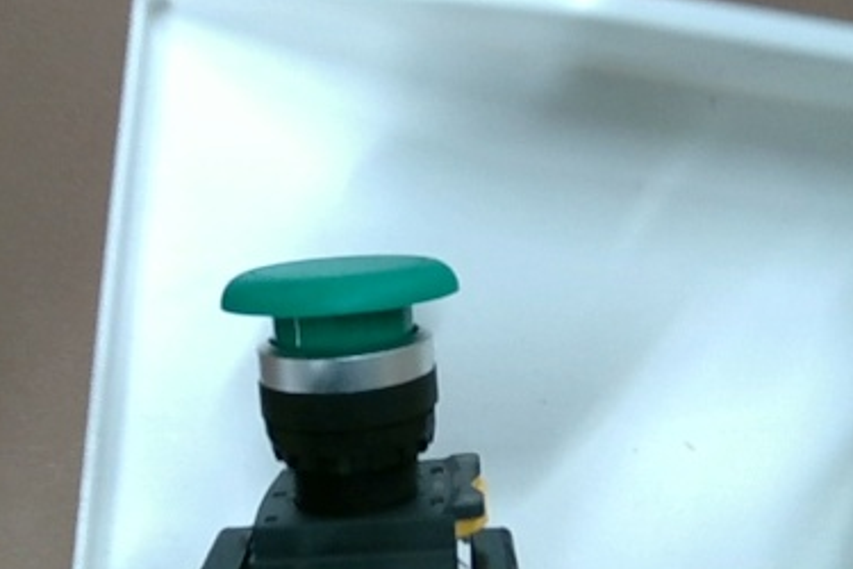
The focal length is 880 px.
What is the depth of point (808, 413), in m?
0.27
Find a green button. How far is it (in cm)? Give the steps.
Pixel: (337, 306)
Edges: (233, 312), (424, 302)
Size in the image = sqrt((424 - 233)^2 + (312 - 302)^2) = 191 px
Physical size ≈ 3.1 cm
Distance from the camera = focal length * physical size / size in the image = 880 * 3.1 / 191 = 14.3 cm
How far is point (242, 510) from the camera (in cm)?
27.5
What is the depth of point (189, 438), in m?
0.27
